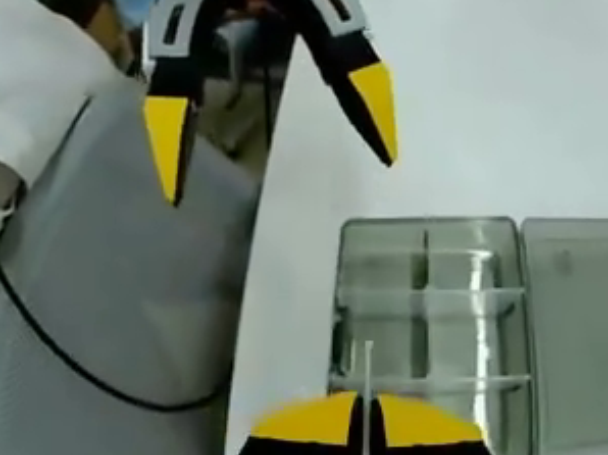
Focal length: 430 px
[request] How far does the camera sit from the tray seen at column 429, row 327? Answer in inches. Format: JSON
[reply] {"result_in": 11}
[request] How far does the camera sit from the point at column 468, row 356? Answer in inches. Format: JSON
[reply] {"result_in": 10}
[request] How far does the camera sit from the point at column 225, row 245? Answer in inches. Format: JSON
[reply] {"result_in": 13}
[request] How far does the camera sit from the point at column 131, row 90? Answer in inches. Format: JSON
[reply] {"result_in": 11}
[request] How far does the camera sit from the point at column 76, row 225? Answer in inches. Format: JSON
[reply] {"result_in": 10}
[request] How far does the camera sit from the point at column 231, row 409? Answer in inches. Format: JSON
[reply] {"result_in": 11}
